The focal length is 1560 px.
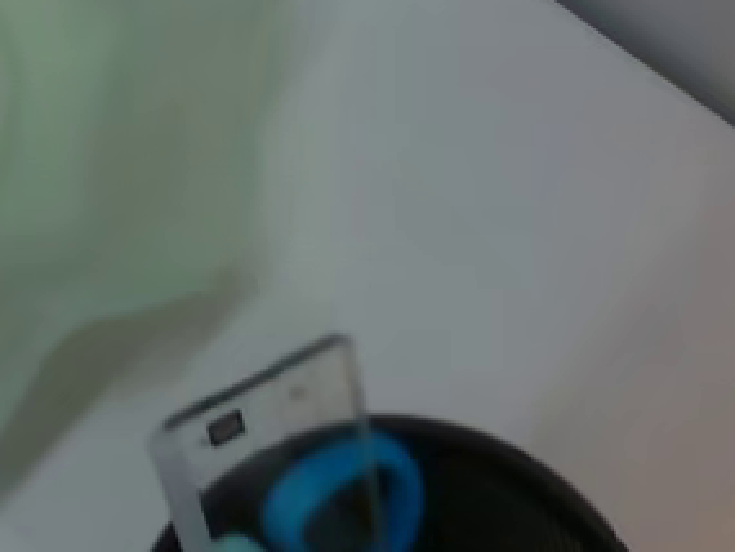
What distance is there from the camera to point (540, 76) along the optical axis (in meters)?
0.381

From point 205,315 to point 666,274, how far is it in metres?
0.107

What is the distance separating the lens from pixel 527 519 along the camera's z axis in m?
0.250

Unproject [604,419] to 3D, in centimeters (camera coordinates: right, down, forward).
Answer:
(5.2, 3.2, 35.4)

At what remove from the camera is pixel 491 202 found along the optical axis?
1.207 ft

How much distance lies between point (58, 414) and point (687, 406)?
140mm

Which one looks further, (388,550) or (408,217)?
(408,217)

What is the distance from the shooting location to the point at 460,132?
1.224 ft

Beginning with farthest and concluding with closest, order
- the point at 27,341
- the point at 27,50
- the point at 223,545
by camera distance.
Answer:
the point at 27,50, the point at 27,341, the point at 223,545

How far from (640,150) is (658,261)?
0.028m

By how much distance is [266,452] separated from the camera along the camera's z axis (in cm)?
21.3

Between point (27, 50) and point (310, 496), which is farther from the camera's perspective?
point (27, 50)

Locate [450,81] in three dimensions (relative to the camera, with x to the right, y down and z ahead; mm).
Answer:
(20, -47, 377)

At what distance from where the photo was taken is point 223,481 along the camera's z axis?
21.3 cm

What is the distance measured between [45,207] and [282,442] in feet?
0.503

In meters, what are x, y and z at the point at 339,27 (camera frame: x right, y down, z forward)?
(-0.007, -0.060, 0.378)

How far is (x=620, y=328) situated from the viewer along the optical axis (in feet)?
1.187

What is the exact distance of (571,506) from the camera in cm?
24.5

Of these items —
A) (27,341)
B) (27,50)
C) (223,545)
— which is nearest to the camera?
(223,545)

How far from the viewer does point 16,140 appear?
0.354 meters

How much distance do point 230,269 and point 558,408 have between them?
79 millimetres

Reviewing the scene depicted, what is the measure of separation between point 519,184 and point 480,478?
0.440ft

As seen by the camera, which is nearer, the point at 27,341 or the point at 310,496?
the point at 310,496
